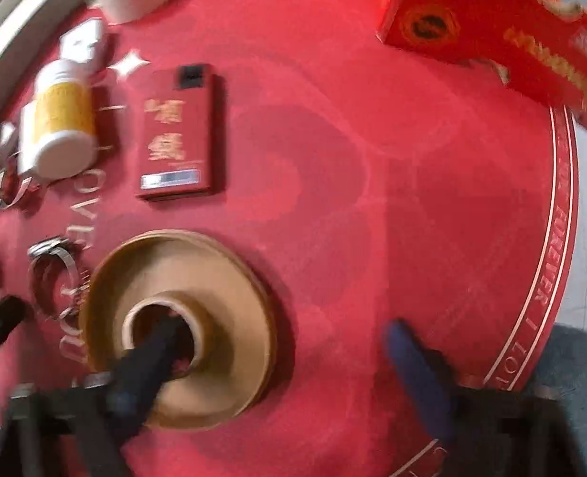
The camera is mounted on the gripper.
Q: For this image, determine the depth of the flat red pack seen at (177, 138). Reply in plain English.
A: Looks like 11.5 centimeters.
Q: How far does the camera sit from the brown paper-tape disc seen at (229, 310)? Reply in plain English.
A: About 11.3 centimeters.
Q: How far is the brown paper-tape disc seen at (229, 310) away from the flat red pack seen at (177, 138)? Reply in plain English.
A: Around 7.6 centimeters.
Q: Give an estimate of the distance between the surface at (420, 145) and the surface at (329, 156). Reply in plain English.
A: About 4.7 centimeters.
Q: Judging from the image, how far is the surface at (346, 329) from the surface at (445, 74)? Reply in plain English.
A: About 15.2 centimeters.
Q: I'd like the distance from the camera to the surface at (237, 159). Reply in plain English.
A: 12.5 centimeters or so.
